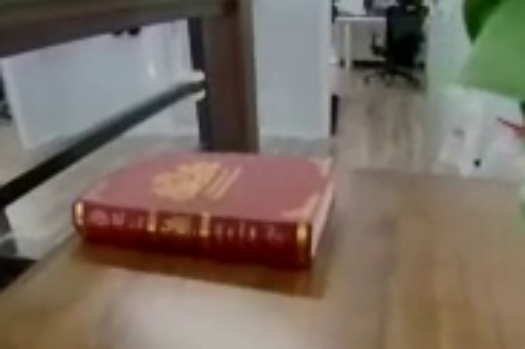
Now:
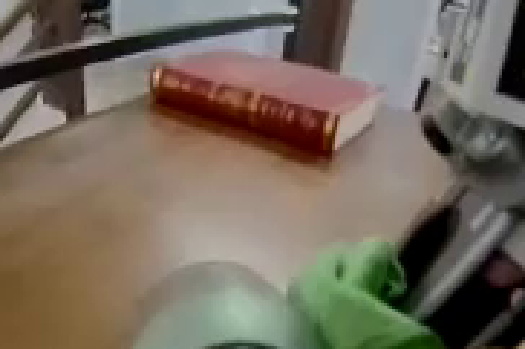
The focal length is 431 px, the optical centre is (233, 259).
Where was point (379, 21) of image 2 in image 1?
[275, 53]
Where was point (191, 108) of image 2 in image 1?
[129, 242]
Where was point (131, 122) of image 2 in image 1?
[66, 283]
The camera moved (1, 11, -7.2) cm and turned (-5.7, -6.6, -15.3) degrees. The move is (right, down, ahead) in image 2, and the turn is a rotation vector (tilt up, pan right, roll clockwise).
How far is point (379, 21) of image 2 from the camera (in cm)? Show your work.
Match in image 1: (275, 53)
Lens distortion: too large to triangulate
Estimated depth ≈ 284.4 cm
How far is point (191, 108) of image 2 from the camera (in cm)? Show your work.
Match in image 1: (129, 242)
Lens distortion: too large to triangulate
Estimated depth ≈ 53.1 cm
